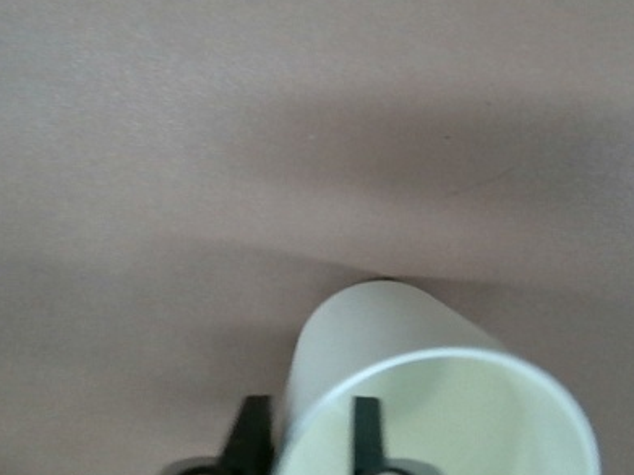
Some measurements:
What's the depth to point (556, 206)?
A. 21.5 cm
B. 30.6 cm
A. 21.5 cm
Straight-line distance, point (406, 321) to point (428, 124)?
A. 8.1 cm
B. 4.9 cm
A. 8.1 cm
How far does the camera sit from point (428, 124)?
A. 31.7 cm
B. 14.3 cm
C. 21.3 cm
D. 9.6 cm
C. 21.3 cm
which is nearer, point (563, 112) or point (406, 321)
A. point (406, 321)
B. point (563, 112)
A. point (406, 321)
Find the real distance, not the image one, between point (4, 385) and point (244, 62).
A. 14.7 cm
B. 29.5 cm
A. 14.7 cm
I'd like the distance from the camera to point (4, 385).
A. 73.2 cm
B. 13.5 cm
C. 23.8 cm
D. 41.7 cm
C. 23.8 cm
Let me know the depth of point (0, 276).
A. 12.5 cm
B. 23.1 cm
B. 23.1 cm
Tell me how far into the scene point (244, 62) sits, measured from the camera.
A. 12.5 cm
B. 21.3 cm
B. 21.3 cm
